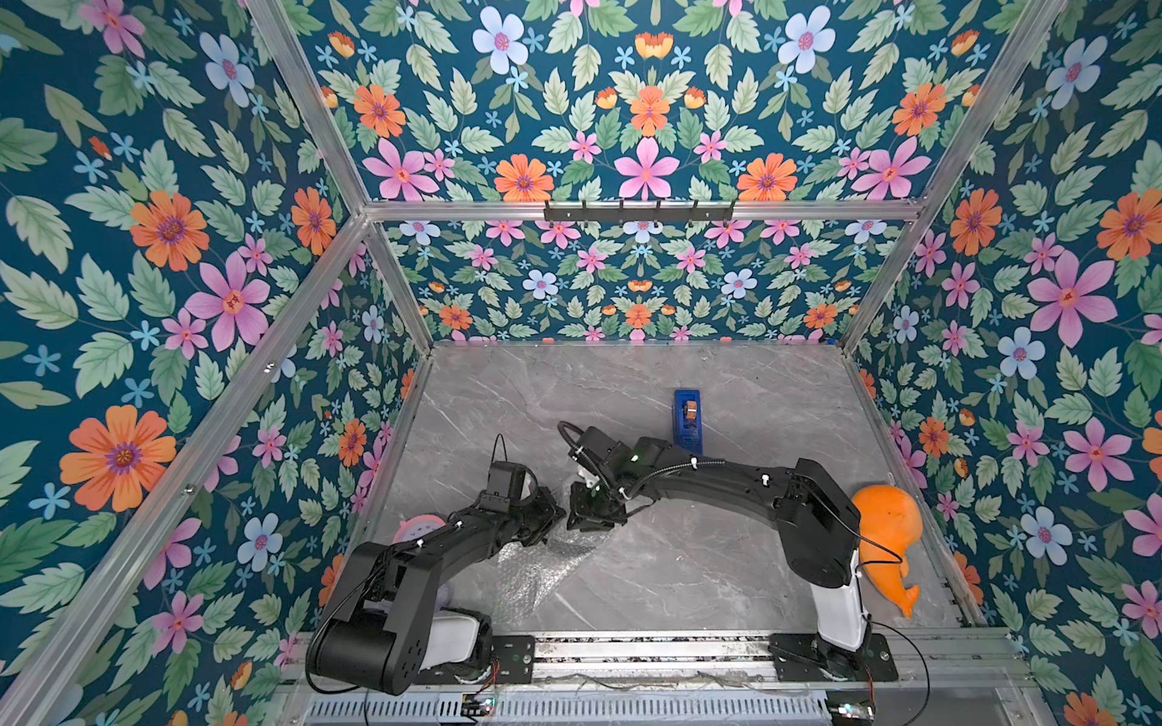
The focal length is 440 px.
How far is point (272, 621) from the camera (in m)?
0.708
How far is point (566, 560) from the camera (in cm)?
83.3
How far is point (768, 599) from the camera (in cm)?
81.6
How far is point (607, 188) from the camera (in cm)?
92.8
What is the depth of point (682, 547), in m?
0.879
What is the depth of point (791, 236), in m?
1.021
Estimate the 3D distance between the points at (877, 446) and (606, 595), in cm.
70.2
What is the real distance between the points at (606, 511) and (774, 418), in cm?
54.7
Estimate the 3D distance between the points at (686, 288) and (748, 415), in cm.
35.7
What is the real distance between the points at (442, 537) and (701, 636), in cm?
49.9
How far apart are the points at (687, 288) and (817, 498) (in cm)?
70.8
